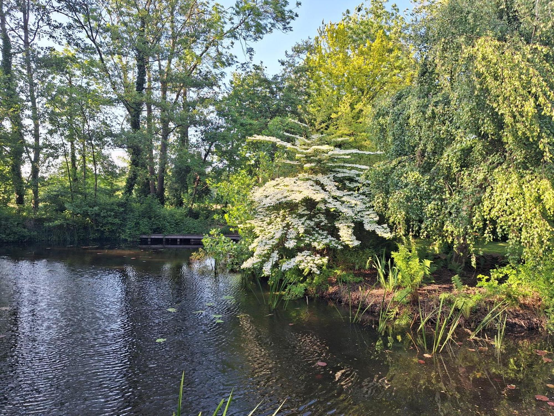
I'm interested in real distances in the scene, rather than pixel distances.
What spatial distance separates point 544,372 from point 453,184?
10.3ft

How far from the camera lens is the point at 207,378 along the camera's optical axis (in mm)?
4301

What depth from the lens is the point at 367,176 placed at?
7410 millimetres

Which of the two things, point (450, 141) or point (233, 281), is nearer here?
point (450, 141)

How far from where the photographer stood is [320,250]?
8.13 metres

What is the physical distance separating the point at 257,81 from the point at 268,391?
19.1m

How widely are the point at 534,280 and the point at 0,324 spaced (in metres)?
9.16

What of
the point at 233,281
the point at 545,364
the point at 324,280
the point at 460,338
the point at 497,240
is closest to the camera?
the point at 545,364

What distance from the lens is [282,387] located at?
414cm

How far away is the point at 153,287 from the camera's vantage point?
864cm

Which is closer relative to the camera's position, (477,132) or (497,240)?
(477,132)

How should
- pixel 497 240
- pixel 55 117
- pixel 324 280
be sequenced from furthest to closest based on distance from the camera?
pixel 55 117
pixel 497 240
pixel 324 280

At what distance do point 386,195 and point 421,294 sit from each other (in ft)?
6.87

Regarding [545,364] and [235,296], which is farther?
[235,296]

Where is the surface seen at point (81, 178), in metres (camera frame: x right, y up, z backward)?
(-10.01, 1.50, -17.42)

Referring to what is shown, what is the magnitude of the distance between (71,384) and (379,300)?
5.35 metres

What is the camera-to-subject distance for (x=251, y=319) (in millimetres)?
6473

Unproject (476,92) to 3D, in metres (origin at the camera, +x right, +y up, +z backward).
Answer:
(3.13, 1.81, -5.35)

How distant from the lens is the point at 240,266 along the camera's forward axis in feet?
31.4

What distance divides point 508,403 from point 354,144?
24.2ft

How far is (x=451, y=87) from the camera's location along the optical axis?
20.4ft

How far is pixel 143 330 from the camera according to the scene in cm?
580

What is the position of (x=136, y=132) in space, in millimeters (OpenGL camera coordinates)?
(-7147, 3817, -17344)
